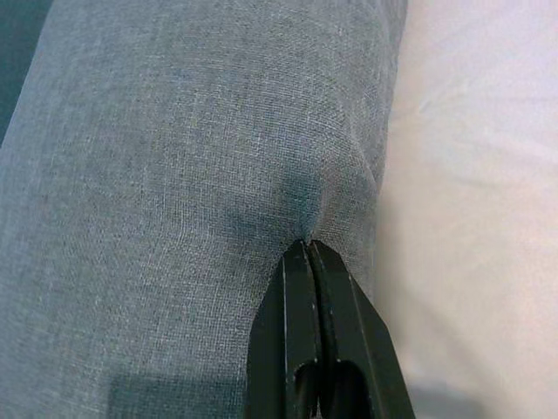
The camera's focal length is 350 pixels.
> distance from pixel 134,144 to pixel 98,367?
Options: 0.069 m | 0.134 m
0.069 m
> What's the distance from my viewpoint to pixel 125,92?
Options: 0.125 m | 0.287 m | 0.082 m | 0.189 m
0.125 m
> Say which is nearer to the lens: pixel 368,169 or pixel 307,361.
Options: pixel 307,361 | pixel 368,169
pixel 307,361
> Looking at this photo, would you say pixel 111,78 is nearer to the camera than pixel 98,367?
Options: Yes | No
No
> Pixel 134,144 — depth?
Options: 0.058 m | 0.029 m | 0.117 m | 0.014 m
0.117 m
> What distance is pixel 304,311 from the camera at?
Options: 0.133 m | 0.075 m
0.075 m
